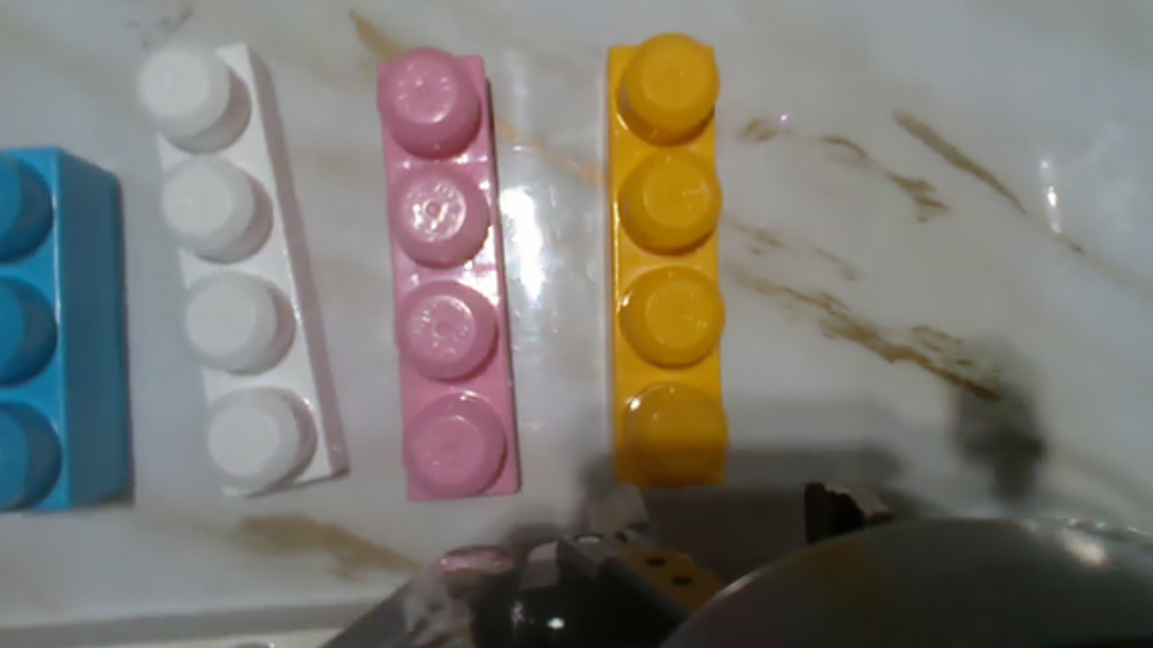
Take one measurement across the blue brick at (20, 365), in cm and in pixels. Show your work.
Real size ≈ 9.0 cm
Opposite edges: (15, 151), (24, 508)
Size in the image = √((24 - 15)² + (508 - 151)²) = 357 px
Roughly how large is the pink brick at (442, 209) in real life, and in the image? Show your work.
Real size ≈ 12.0 cm
Opposite edges: (431, 48), (463, 497)
Size in the image = √((463 - 431)² + (497 - 48)²) = 450 px
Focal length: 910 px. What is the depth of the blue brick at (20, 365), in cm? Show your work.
Distance from the camera = focal length × real size / size in the image = 910 × 9.0 / 357 = 22.9 cm
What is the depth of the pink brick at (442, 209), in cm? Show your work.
Distance from the camera = focal length × real size / size in the image = 910 × 12.0 / 450 = 24.3 cm
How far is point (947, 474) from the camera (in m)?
0.282
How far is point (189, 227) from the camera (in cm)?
24.2
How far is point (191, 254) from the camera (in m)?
0.260
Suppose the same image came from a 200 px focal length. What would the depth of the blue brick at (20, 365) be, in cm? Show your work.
Distance from the camera = focal length × real size / size in the image = 200 × 9.0 / 357 = 5.0 cm
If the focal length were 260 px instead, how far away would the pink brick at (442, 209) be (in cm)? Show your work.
Distance from the camera = focal length × real size / size in the image = 260 × 12.0 / 450 = 6.9 cm
